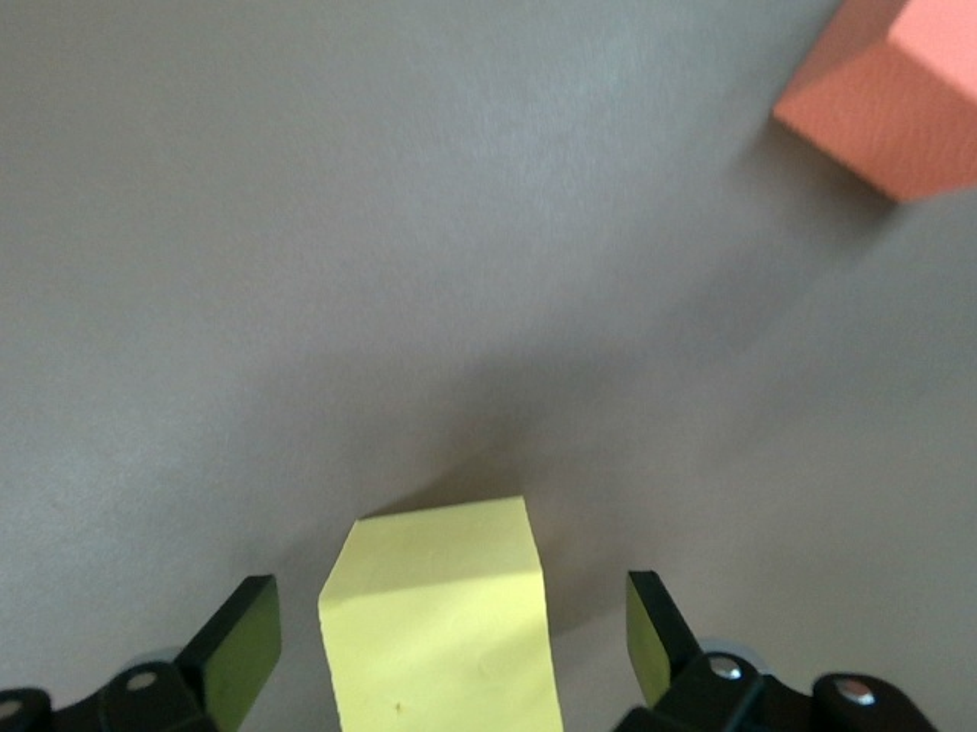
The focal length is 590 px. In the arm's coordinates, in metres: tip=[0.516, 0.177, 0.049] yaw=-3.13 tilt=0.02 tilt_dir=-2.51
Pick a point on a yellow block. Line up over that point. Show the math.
Yellow block: pixel (440, 622)
Going straight down, the gripper lands at: (454, 567)
Gap right in the image ≈ -0.004 m
Gap up in the image ≈ -0.013 m
Image right, in the arm's axes = (cos(yaw), sin(yaw)) = (cos(-3.13), sin(-3.13)) = (-1.000, -0.012)
Image up, in the arm's axes = (-sin(yaw), cos(yaw)) = (0.012, -1.000)
Move = gap right × image right + gap up × image up = -0.004 × (-1.000, -0.012) + (-0.013) × (0.012, -1.000) = (0.004, 0.013) m
New position = tip + move = (0.516, 0.177) + (0.004, 0.013) = (0.520, 0.190) m
Distance to move = √(0.004² + 0.013²) = 0.014 m
Lined up already (within 0.02 m)? 0.014 < 0.02, so yes
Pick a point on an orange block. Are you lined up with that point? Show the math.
Orange block: pixel (895, 99)
Going straight down, the gripper lands at: (454, 567)
Gap right in the image ≈ 0.130 m
Gap up in the image ≈ 0.135 m
Image right, in the arm's axes = (cos(yaw), sin(yaw)) = (cos(-3.13), sin(-3.13)) = (-1.000, -0.012)
Image up, in the arm's axes = (-sin(yaw), cos(yaw)) = (0.012, -1.000)
Move = gap right × image right + gap up × image up = 0.130 × (-1.000, -0.012) + 0.135 × (0.012, -1.000) = (-0.128, -0.137) m
New position = tip + move = (0.516, 0.177) + (-0.128, -0.137) = (0.388, 0.040) m
Distance to move = √((-0.128)² + (-0.137)²) = 0.187 m
Lined up (within 0.02 m)? 0.187 ≥ 0.02, so no
